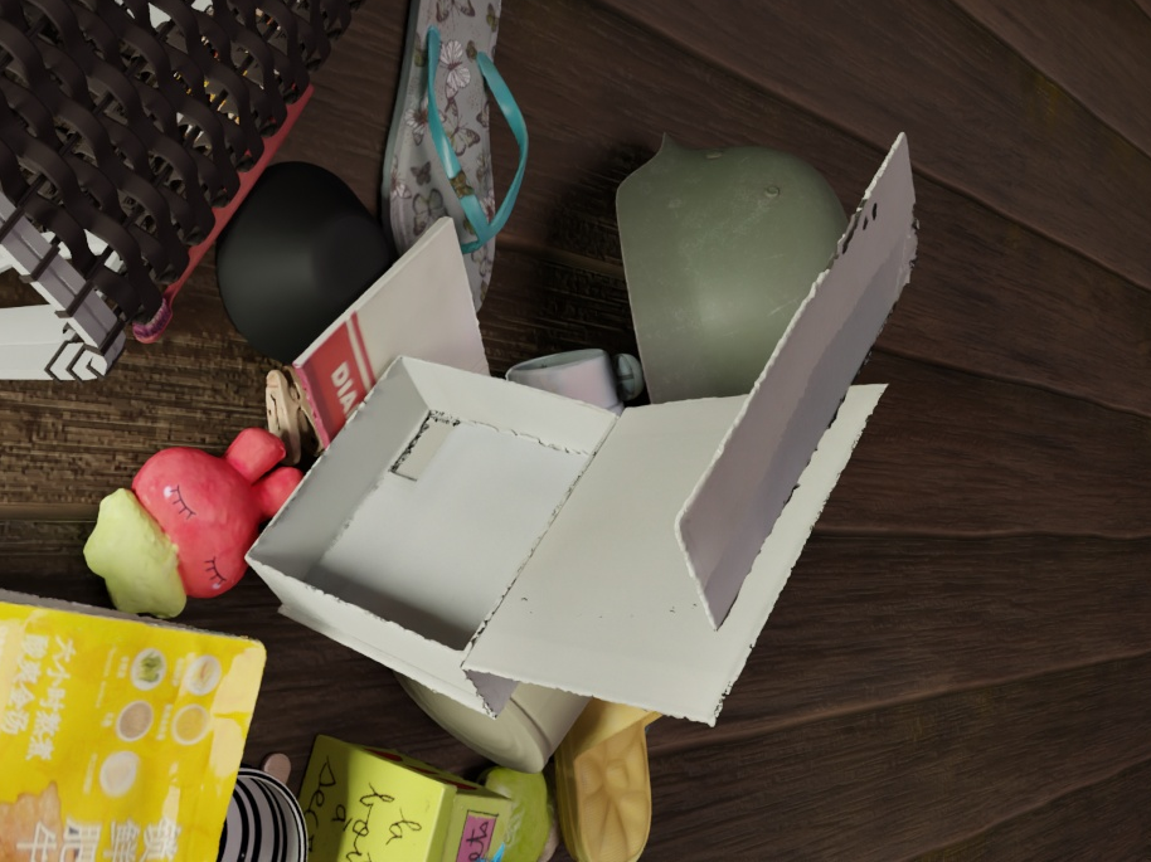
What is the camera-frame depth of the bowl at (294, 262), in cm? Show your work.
Edges: (227, 316), (354, 192)
Real size parallel to the image plane: about 10.6 cm
Apparent size = sqrt((354 - 227)^2 + (316 - 192)^2) = 177 px
Focal length: about 1160 px
Depth = focal length * real size / apparent size = 1160 * 10.6 / 177 = 69.5 cm
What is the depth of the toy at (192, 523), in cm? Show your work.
Edges: (109, 595), (282, 441)
Real size parallel to the image plane: about 13.0 cm
Apparent size = sqrt((282 - 109)^2 + (595 - 441)^2) = 232 px
Depth = focal length * real size / apparent size = 1160 * 13.0 / 232 = 65.0 cm
